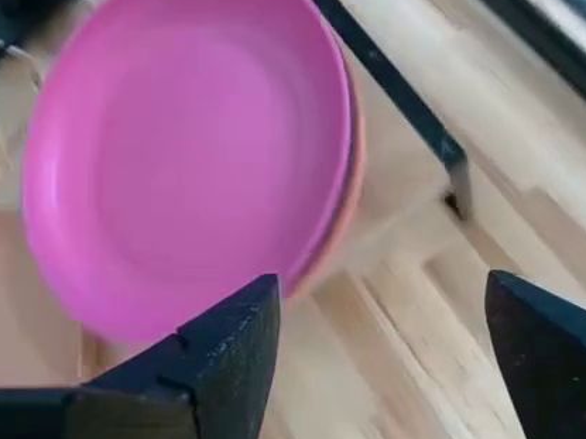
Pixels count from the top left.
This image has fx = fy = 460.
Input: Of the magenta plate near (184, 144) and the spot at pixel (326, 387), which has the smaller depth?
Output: the magenta plate near (184, 144)
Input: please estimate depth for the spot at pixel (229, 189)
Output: around 9.5 inches
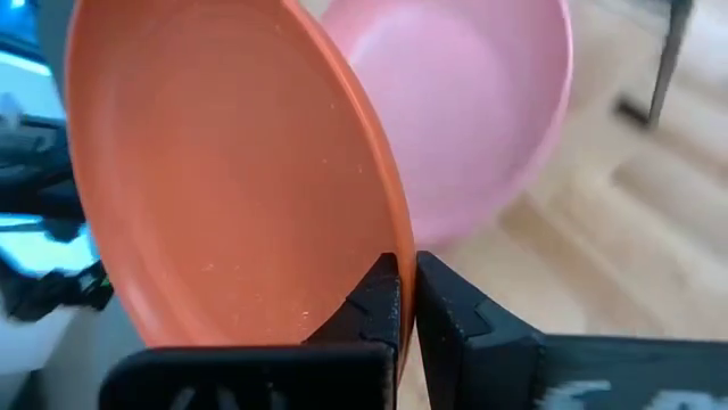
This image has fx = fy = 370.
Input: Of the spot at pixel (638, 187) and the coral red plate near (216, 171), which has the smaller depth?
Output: the coral red plate near (216, 171)
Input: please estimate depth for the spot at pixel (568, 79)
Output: around 6.9 inches
